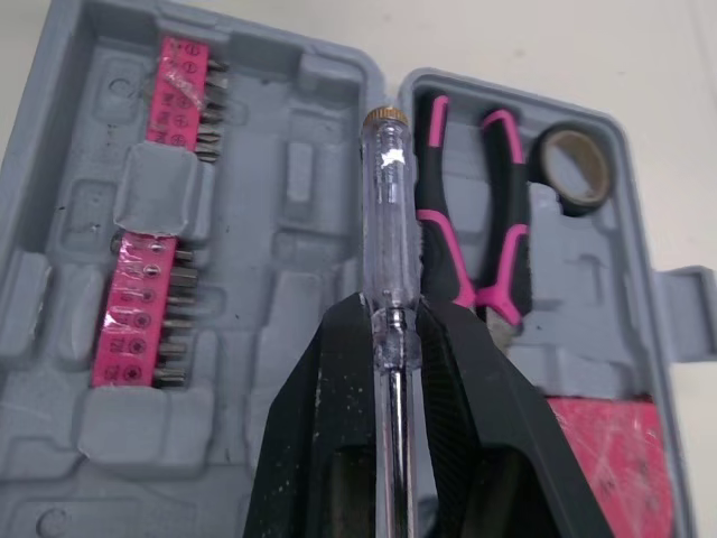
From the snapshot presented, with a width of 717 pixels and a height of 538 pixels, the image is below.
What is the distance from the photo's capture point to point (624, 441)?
0.533 ft

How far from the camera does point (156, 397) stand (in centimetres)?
12.4

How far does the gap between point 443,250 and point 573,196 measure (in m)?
0.077

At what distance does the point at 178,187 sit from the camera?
5.56 inches

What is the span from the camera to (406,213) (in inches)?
4.26

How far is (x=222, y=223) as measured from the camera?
156 mm

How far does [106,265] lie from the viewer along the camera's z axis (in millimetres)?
132

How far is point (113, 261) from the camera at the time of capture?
135 millimetres

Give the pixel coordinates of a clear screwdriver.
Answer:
[385,213]

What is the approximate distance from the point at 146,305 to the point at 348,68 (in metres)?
0.116

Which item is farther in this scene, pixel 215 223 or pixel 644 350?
pixel 644 350

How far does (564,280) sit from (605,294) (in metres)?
0.031

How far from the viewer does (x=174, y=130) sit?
0.482ft

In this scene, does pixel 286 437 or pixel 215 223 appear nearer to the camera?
pixel 286 437

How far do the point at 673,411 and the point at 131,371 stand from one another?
7.86 inches

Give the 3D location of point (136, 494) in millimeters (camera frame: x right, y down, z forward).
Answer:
(-65, 65, 127)

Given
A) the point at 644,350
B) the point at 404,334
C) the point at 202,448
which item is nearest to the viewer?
the point at 404,334

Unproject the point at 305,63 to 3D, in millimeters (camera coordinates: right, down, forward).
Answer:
(-21, -81, 167)
